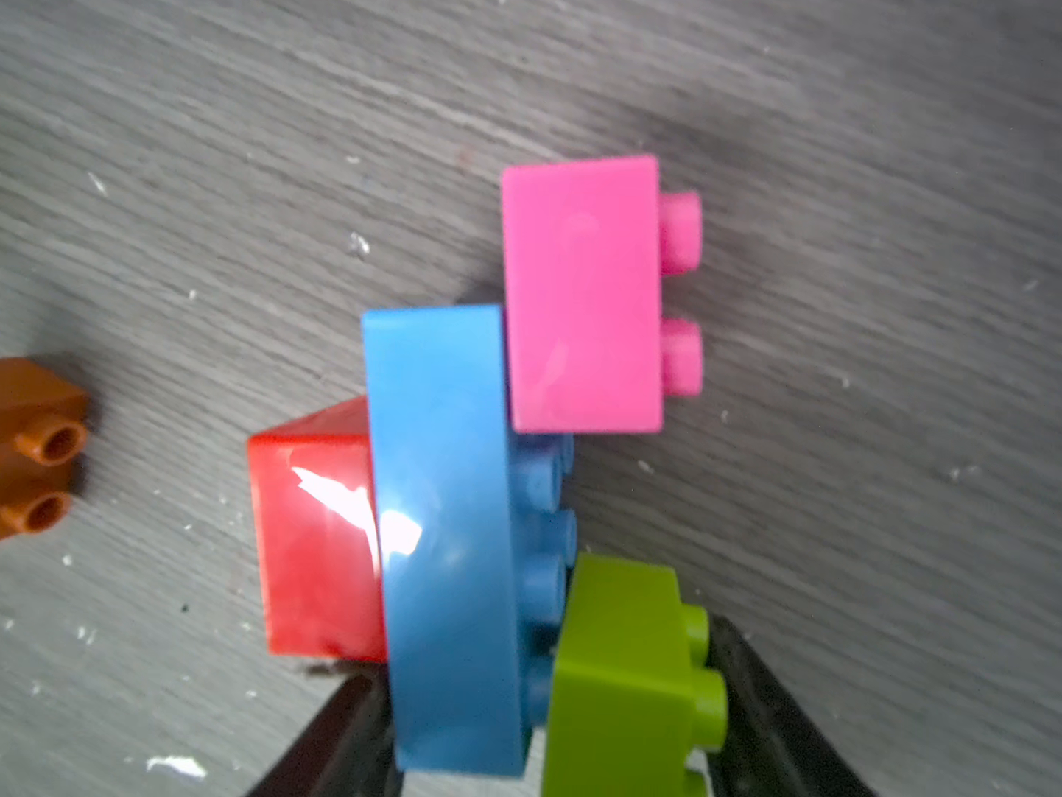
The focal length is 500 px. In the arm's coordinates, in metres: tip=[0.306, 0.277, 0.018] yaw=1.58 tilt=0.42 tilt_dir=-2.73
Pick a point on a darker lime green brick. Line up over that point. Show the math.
Darker lime green brick: at (624, 678)
Spot straight below the gripper: (580, 640)
Error right in the picture ≈ 0.010 m
Error up in the picture ≈ 0.016 m (measured in the arm's xy plane; from this camera angle, the point appears below the landing spot)
Picture right, in the arm's axes = (cos(yaw), sin(yaw)) = (cos(1.58), sin(1.58)) = (-0.009, 1.000)
Picture up, in the arm's axes = (-sin(yaw), cos(yaw)) = (-1.000, -0.009)
Move = error right × picture right + error up × picture up = 0.010 × (-0.009, 1.000) + 0.016 × (-1.000, -0.009) = (-0.016, 0.010) m
New position = tip + move = (0.306, 0.277) + (-0.016, 0.010) = (0.290, 0.287) m
Length of the move = √((-0.016)² + 0.010²) = 0.019 m
Lined up before moving (within 0.02 m)? 0.019 < 0.02, so yes
